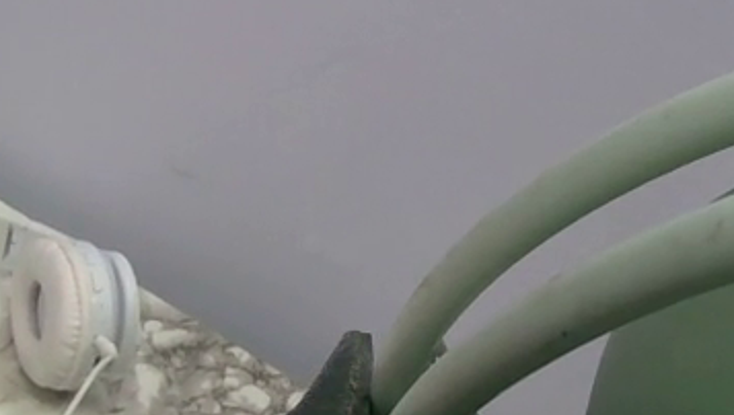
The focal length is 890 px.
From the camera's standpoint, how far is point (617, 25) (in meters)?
0.55

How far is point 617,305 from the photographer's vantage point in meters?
0.07

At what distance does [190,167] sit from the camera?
63.2 centimetres

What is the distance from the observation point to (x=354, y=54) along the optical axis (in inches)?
23.18

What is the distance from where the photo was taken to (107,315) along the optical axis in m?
0.46

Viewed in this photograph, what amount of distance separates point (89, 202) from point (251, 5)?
0.19 metres

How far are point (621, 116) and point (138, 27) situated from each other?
0.33 metres

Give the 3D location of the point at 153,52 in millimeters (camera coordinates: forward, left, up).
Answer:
(618, 143, 104)

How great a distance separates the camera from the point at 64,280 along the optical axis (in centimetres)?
45.6

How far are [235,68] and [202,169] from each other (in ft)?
0.24

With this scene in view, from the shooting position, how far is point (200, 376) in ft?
1.85

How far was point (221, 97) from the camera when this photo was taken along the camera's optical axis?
61.6cm

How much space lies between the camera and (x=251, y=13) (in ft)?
1.96

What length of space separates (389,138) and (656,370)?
1.663ft

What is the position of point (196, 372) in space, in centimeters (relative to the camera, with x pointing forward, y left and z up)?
(56.8, 10.6, -10.5)

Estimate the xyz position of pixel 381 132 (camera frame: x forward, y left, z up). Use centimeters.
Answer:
(59.7, -1.1, 5.0)
